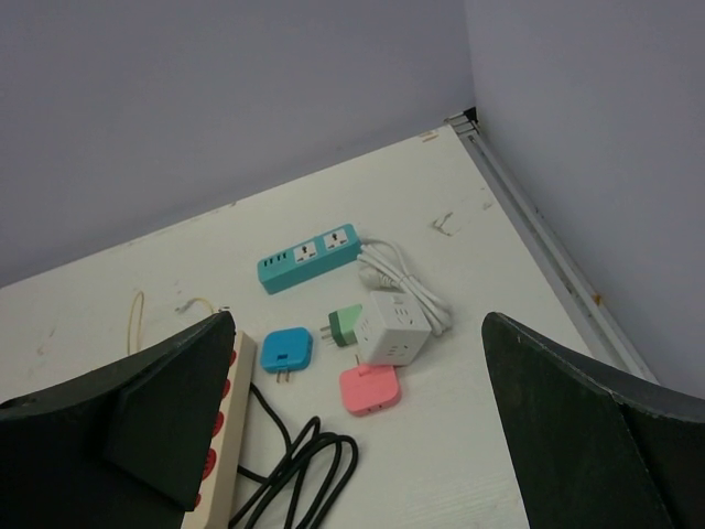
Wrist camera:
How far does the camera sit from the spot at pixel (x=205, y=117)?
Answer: 76.6 centimetres.
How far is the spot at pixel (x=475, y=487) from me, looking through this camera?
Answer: 39.8 centimetres.
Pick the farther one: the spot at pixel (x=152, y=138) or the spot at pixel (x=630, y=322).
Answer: The spot at pixel (x=152, y=138).
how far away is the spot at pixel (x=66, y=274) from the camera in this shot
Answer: 87.4 centimetres.
